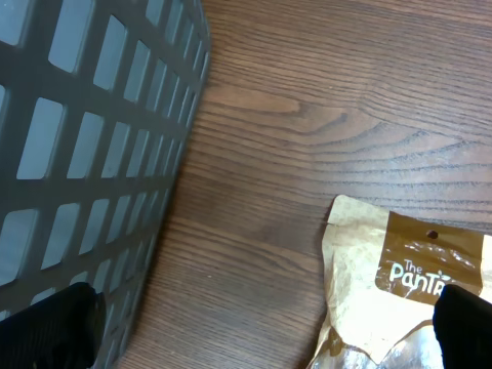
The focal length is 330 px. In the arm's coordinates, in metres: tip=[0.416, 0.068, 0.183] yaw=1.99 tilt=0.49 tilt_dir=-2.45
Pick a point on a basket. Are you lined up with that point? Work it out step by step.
Basket: at (53, 134)
Going straight down, the gripper lands at: (288, 230)
Offset right in the picture: about -0.072 m
Offset up in the picture: about 0.051 m
Picture right, in the arm's axes = (cos(yaw), sin(yaw)) = (cos(1.99), sin(1.99)) = (-0.407, 0.913)
Picture up, in the arm's axes = (-sin(yaw), cos(yaw)) = (-0.913, -0.407)
Move = offset right * picture right + offset up * picture up = -0.072 * (-0.407, 0.913) + 0.051 * (-0.913, -0.407) = (-0.017, -0.086) m
Goal = tip + move = (0.416, 0.068) + (-0.017, -0.086) = (0.399, -0.018) m
Distance to move = sqrt((-0.017)^2 + (-0.086)^2) = 0.088 m
Lined up (within 0.02 m)? 0.088 >= 0.02, so no
